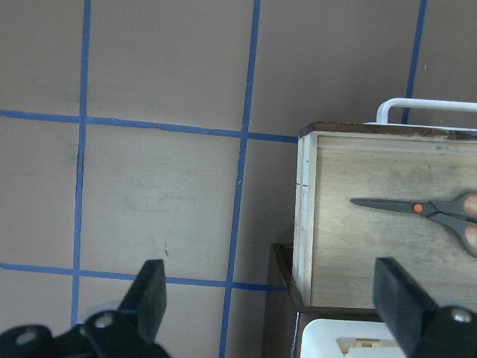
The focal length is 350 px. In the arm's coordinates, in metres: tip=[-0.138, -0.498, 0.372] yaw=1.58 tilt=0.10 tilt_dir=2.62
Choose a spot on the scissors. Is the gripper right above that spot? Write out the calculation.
Scissors: pixel (456, 214)
Where the gripper would land: (245, 175)
Error right in the picture ≈ 0.249 m
Error up in the picture ≈ -0.039 m
Picture right, in the arm's axes = (cos(yaw), sin(yaw)) = (cos(1.58), sin(1.58)) = (-0.009, 1.000)
Picture up, in the arm's axes = (-sin(yaw), cos(yaw)) = (-1.000, -0.009)
Move = error right × picture right + error up × picture up = 0.249 × (-0.009, 1.000) + (-0.039) × (-1.000, -0.009) = (0.037, 0.249) m
Goal = tip + move = (-0.138, -0.498) + (0.037, 0.249) = (-0.101, -0.249) m
Length of the move = √(0.037² + 0.249²) = 0.252 m
Lined up (within 0.02 m)? 0.252 ≥ 0.02, so no
